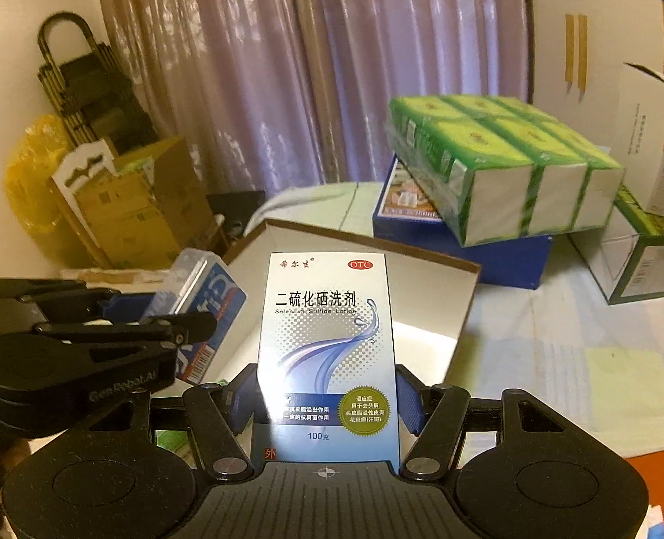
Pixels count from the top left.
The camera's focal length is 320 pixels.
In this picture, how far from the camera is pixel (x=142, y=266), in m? ~1.088 metres
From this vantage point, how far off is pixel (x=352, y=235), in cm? ~33.6 centimetres
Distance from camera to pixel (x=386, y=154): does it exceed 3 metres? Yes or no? no
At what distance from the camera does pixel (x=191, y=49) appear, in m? ~1.176 metres
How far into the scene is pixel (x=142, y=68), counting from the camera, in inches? ~50.0 inches
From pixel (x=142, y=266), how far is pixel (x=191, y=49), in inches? ~40.4 inches
